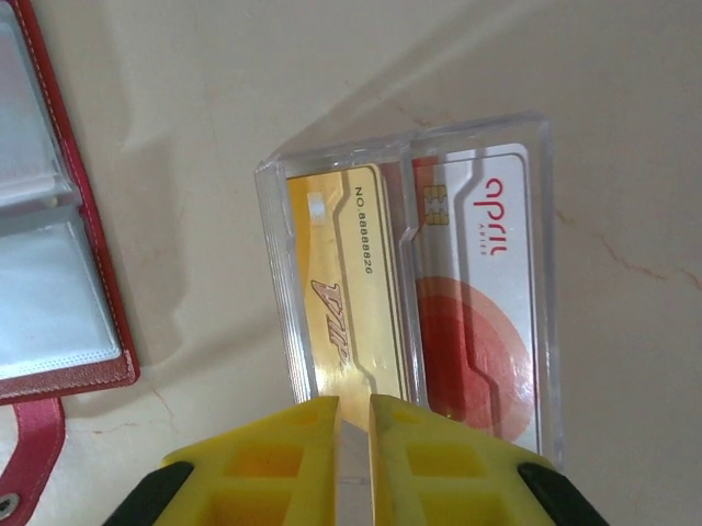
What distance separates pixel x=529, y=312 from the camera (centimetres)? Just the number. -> 10.7
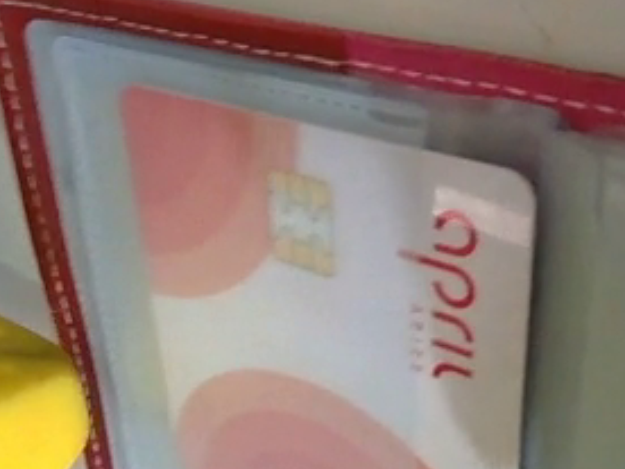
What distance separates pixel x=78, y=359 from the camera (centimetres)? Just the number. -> 14.7
